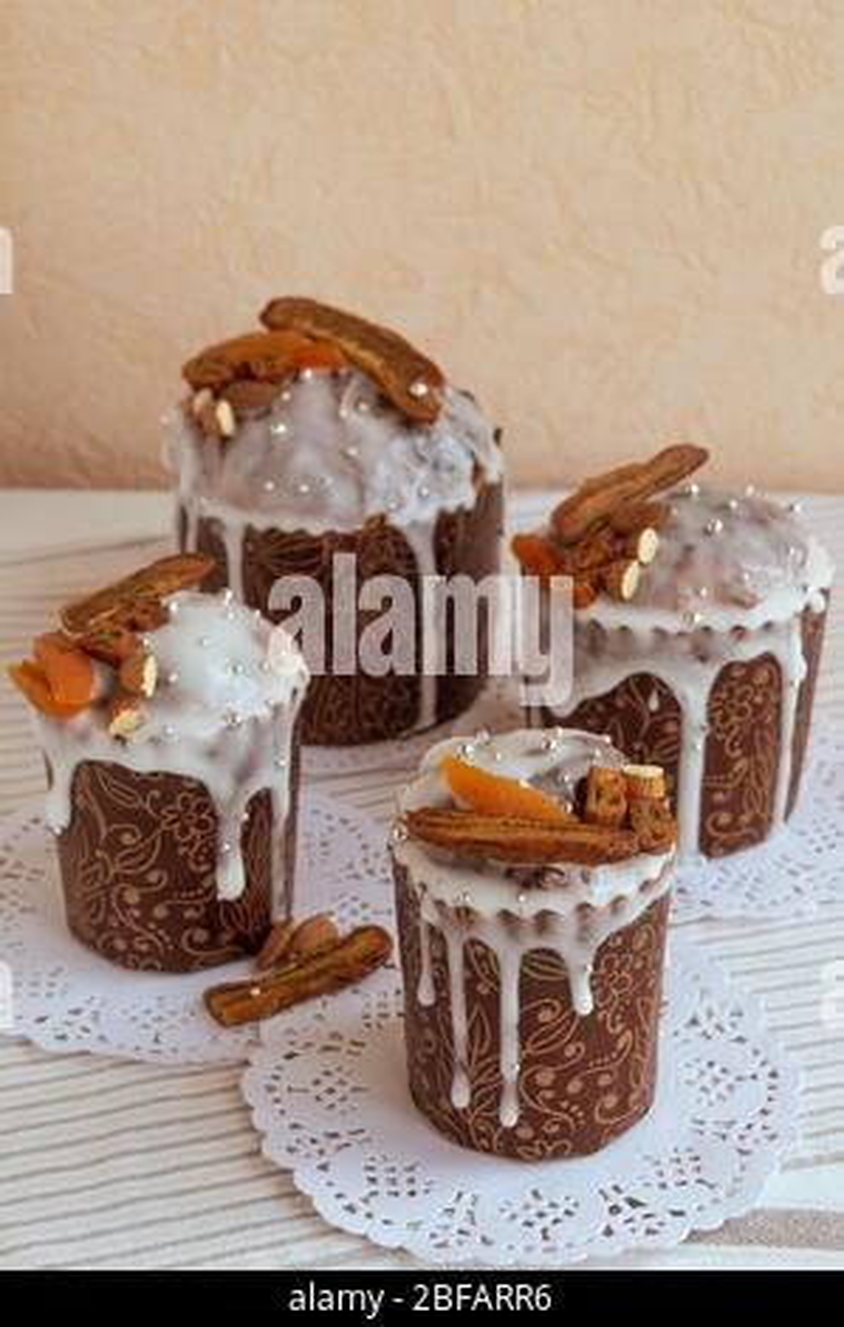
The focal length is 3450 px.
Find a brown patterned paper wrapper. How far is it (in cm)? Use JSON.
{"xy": [374, 557], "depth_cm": 120.6}
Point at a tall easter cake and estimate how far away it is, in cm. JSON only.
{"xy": [342, 487], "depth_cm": 119.8}
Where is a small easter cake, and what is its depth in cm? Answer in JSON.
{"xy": [534, 938], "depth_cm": 98.7}
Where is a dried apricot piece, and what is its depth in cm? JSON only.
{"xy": [501, 794], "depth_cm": 99.2}
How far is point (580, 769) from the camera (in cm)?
100.9
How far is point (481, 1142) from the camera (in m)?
1.015
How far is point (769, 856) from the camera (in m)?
1.161
